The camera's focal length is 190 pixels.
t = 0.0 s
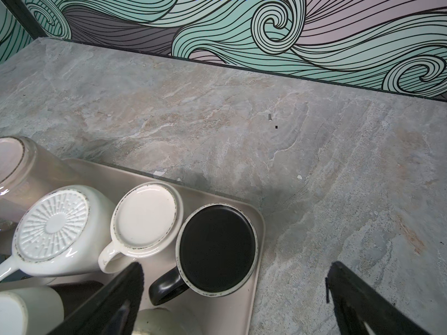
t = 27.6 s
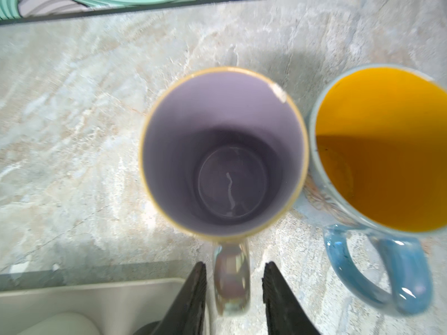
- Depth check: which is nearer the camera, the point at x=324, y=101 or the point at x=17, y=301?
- The point at x=324, y=101.
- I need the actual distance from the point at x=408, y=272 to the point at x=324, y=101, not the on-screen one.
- 3.5 in.
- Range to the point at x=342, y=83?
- 4.0 in.
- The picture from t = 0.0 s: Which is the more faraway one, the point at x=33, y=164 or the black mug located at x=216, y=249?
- The point at x=33, y=164.
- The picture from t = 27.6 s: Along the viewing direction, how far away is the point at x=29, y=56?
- 10.7 in.
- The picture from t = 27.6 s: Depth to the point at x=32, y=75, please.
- 10.4 in.
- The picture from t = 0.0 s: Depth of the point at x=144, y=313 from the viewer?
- 6.9 in.
